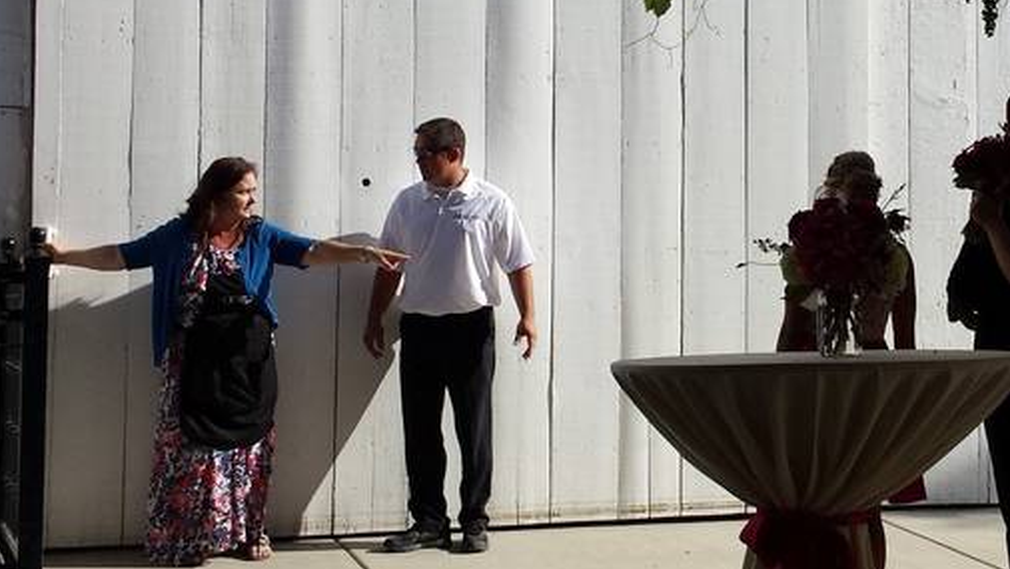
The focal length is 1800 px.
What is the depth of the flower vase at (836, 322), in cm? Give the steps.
Opposite edges: (837, 291), (832, 356)
Actual size ≈ 15.7 cm
Size in the image = sqrt((837 - 832)^2 + (356 - 291)^2) = 65 px
Distance = focal length * actual size / size in the image = 1800 * 15.7 / 65 = 434.8 cm
